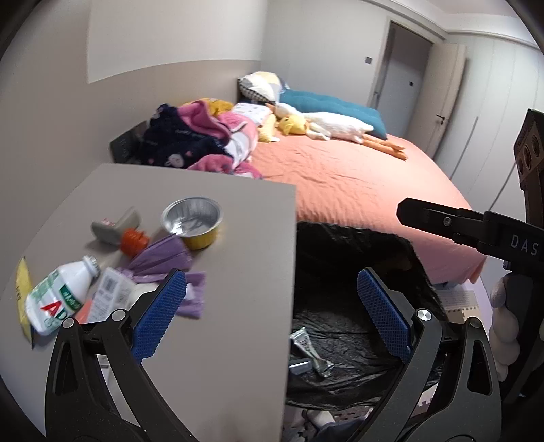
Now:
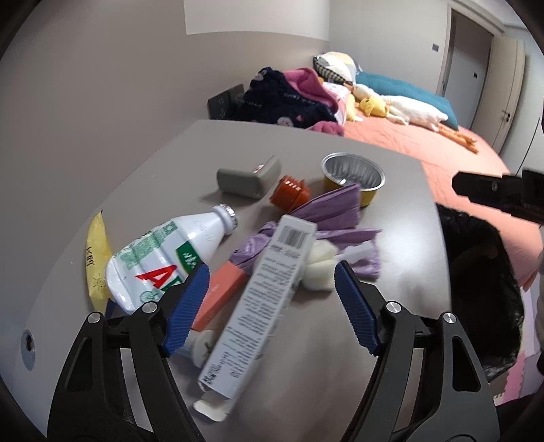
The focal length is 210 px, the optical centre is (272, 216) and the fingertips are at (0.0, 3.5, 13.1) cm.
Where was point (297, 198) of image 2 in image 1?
[137, 247]
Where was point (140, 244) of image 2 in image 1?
[42, 286]
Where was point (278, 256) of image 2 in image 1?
[101, 298]
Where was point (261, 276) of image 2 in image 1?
[93, 311]
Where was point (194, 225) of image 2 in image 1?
[69, 272]
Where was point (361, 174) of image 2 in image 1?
[209, 214]
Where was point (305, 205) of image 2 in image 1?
[140, 254]
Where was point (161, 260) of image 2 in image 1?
[52, 297]
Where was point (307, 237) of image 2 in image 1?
[116, 285]
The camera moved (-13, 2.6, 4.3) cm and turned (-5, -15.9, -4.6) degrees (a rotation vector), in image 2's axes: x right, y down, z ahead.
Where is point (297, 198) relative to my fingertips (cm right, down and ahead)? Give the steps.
Match in image 1: (137, 247)
Lens distortion: too large to triangulate
Depth ≈ 21.3 cm
Right of the camera = (x - centre x) × depth / focal length = (297 - 272) × 21.3 / 210 = 2.5 cm
Down from the camera = (y - centre y) × depth / focal length = (198 - 216) × 21.3 / 210 = -1.8 cm
Offset = (right, down, depth) - fingertips = (2.5, -1.8, 21.3) - (0.0, 3.5, 13.1) = (2.5, -5.3, 8.2) cm
Between the fingers? no
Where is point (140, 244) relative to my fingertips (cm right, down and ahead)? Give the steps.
Match in image 1: (42, 286)
Lens distortion: too large to triangulate
Depth ≈ 16.2 cm
Right of the camera ≈ -11.9 cm
Down from the camera ≈ 2.6 cm
Offset = (right, down, depth) - fingertips = (-11.9, 2.6, 16.2) - (0.0, 3.5, 13.1) = (-11.9, -0.9, 3.1) cm
Between the fingers? no
